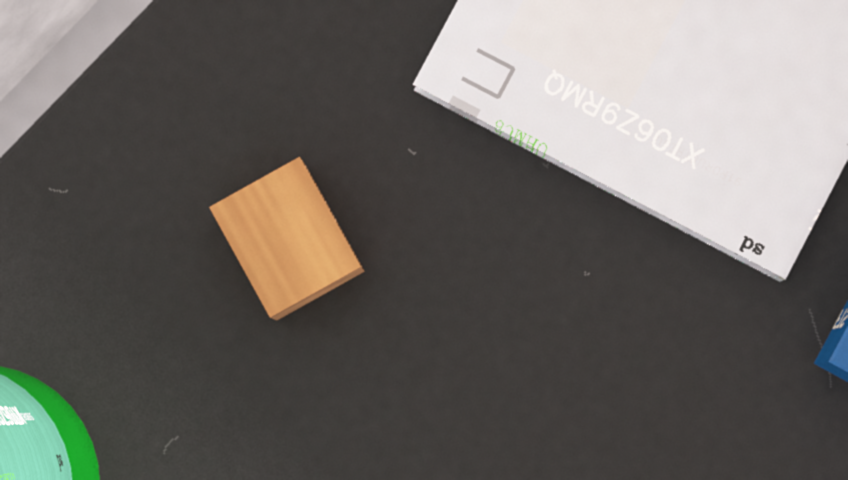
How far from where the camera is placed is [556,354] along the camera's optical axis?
578 millimetres

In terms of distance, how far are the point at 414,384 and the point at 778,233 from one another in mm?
120

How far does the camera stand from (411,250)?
1.909 ft

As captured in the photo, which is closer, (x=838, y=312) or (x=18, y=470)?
(x=18, y=470)

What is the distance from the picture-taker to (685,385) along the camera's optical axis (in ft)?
1.890

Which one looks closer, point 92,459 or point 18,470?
point 18,470

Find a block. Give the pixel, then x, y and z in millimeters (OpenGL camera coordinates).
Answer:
(286, 239), at (-41, 0, -563)

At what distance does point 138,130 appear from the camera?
1.927ft

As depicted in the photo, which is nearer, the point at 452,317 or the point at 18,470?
the point at 18,470

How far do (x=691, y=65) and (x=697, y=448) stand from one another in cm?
11.7

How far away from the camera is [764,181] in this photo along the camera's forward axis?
0.569 m

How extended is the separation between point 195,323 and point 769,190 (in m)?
0.181

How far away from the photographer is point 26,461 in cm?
48.9

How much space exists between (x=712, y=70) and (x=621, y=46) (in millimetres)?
29

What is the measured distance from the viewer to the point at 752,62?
57.3 cm

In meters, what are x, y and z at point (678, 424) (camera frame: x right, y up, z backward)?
(0.078, -0.057, -0.575)

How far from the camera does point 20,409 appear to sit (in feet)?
1.680

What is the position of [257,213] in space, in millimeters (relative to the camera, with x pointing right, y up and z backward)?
(-50, 8, -564)
